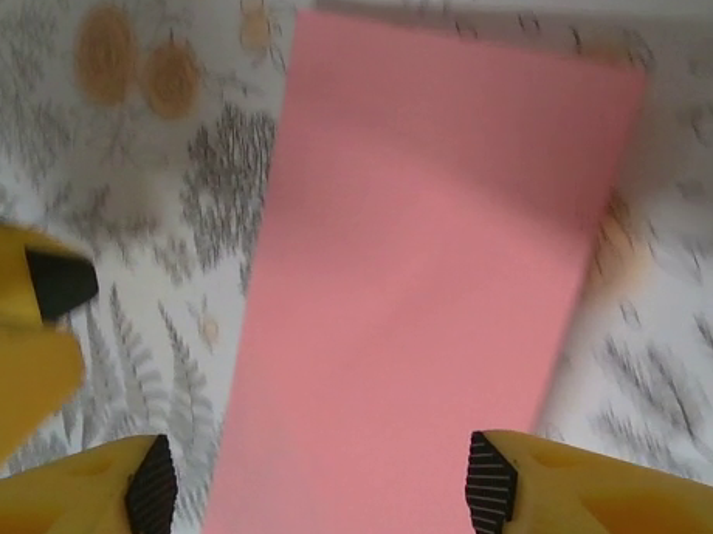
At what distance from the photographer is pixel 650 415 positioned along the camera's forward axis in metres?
0.143

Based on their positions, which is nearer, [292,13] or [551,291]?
[551,291]

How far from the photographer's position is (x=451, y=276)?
0.159 meters

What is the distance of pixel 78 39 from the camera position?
23.6 centimetres

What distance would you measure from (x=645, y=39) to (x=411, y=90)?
55 millimetres

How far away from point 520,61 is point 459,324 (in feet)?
0.220

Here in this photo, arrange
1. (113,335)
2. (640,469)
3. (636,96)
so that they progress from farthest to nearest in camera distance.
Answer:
1. (113,335)
2. (636,96)
3. (640,469)

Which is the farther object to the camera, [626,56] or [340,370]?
[340,370]

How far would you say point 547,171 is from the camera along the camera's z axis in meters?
0.145

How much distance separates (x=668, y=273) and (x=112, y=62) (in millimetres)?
204

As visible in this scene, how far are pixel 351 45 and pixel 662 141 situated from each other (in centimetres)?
8.2

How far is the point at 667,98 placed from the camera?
0.433 feet

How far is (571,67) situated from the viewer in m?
0.140

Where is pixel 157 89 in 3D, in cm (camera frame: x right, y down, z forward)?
(-7.4, -6.6, 21.5)

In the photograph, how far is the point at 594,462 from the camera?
0.266 ft

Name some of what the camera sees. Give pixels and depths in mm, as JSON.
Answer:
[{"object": "sheet", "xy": [419, 308], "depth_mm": 166}]

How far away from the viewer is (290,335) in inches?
7.54

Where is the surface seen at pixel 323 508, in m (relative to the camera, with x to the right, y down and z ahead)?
(-0.011, 0.077, 0.196)
